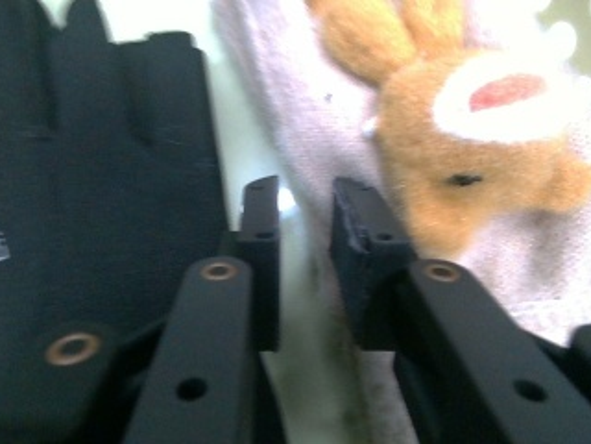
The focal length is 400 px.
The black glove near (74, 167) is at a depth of 11 cm.
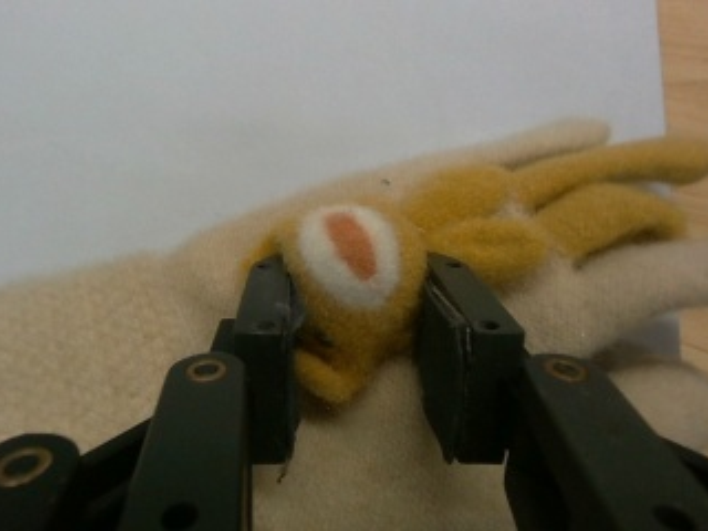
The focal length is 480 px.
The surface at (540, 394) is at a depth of 7 cm.
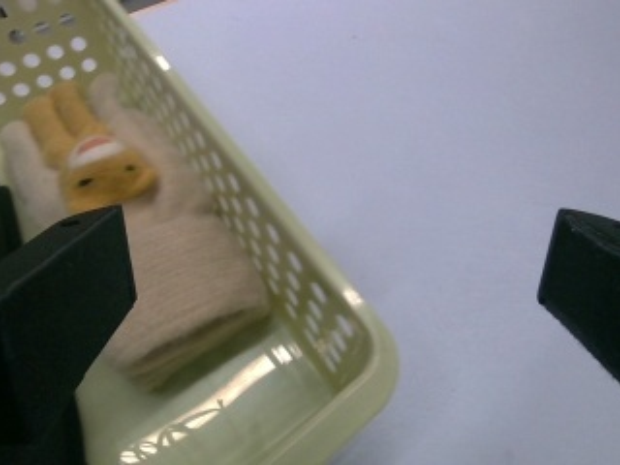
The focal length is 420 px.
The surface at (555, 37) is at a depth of 36 cm.
